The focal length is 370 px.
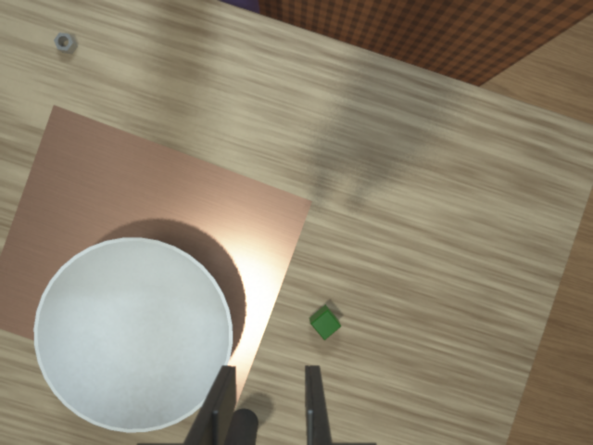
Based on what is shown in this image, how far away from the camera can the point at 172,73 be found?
362mm

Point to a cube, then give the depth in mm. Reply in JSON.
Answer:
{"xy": [324, 322], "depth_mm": 352}

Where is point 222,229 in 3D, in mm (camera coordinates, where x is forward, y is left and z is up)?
(368, 74, -7)

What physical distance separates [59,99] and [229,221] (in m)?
0.205

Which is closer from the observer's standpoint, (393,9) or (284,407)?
(284,407)

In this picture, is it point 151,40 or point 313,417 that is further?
point 151,40

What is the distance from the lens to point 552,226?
375 mm

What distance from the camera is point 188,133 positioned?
0.365m

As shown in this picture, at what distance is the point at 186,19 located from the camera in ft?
1.184

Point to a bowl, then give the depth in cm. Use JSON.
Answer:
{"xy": [132, 335], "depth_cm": 36.5}

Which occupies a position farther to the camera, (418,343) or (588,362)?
(588,362)

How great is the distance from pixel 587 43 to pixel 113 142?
128.6cm

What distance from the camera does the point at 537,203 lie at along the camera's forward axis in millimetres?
374

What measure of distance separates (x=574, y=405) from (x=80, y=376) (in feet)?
4.296

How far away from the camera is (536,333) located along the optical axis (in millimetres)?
379

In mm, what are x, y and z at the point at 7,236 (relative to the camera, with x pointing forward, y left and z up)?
(364, 287, -14)

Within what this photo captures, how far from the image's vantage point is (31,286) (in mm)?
366

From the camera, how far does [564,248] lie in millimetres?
376

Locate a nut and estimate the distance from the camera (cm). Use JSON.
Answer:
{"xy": [62, 39], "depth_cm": 35.5}

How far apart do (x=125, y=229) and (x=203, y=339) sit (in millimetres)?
134
